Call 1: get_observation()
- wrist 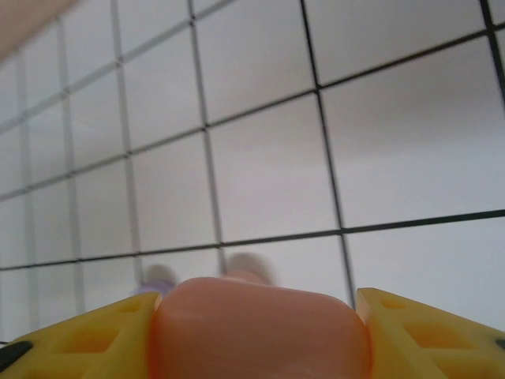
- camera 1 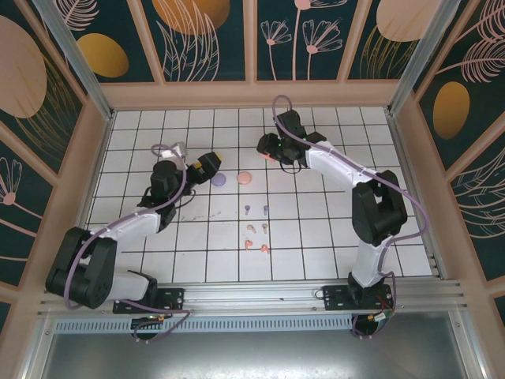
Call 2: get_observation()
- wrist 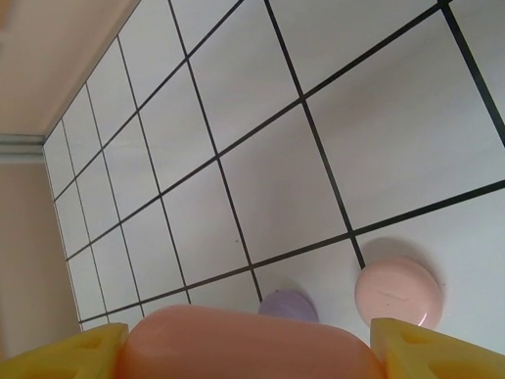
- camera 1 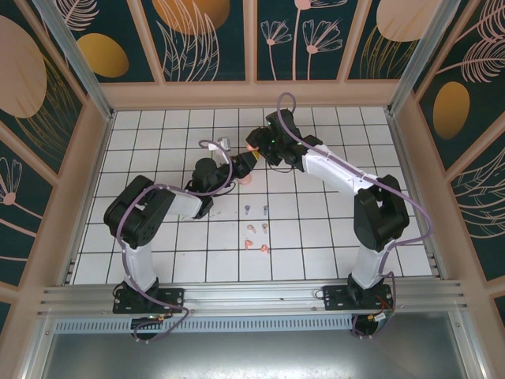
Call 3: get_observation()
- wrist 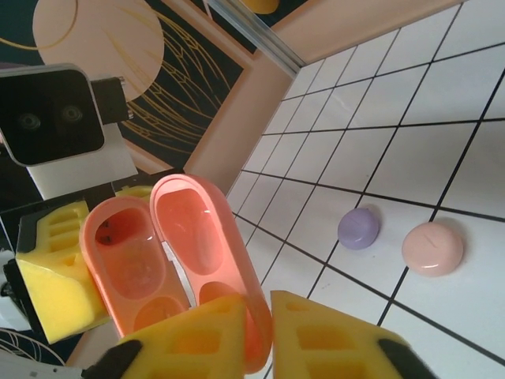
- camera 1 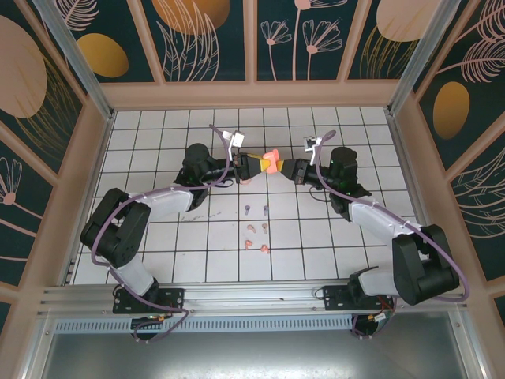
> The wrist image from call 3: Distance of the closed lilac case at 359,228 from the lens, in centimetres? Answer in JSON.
{"estimate_cm": 34.1}
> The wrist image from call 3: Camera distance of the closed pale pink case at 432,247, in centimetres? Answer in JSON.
{"estimate_cm": 26.3}
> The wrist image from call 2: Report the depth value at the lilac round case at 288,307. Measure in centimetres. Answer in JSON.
{"estimate_cm": 27.1}
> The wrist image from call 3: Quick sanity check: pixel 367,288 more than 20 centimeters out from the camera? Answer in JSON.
{"estimate": true}
